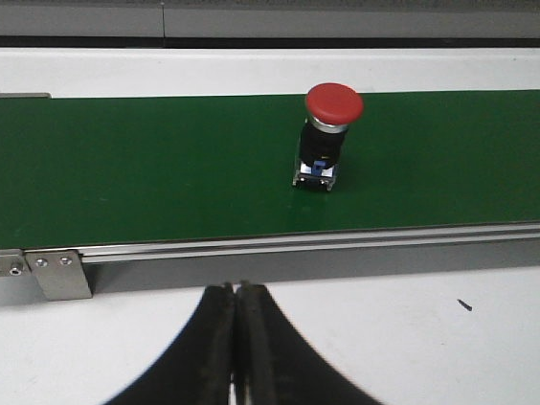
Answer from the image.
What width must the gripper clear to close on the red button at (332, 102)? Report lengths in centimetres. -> about 3.5 centimetres
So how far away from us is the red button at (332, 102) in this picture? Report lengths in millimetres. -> about 299 millimetres
